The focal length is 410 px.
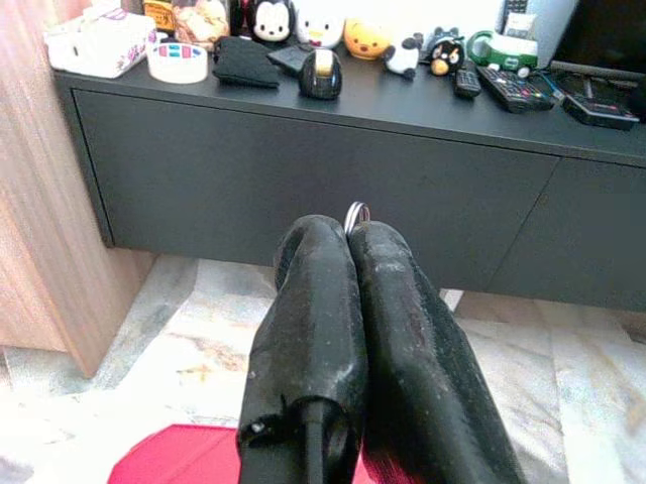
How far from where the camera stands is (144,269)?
1019 mm

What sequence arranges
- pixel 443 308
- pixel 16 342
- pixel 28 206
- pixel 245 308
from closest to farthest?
1. pixel 443 308
2. pixel 28 206
3. pixel 16 342
4. pixel 245 308

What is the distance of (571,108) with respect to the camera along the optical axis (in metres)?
0.762

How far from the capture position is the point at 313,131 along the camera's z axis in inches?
25.33

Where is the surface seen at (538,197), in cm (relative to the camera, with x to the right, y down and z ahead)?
(37.3, -6.2, 70.2)

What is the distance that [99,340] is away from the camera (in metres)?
0.839

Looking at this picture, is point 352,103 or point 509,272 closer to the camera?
point 352,103

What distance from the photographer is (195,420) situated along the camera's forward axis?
801 mm

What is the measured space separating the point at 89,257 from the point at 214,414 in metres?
0.392

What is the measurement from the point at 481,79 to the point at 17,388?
3.677ft

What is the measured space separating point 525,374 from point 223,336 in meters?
0.724

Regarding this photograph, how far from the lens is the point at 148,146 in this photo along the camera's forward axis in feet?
2.195

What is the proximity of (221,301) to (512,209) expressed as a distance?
70.8cm

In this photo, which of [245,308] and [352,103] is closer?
[352,103]

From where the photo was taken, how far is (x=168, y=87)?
2.040ft

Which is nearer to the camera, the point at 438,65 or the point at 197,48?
the point at 197,48

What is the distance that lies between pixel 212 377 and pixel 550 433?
2.406 feet

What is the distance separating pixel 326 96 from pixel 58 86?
0.405m

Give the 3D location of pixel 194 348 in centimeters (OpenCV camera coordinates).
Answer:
(-29.2, 26.2, 92.5)

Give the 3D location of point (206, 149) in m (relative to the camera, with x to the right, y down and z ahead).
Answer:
(-0.191, -0.137, 0.670)

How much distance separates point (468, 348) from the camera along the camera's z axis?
6.2 centimetres

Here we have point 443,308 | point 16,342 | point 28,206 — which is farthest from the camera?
point 16,342

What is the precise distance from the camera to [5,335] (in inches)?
29.47
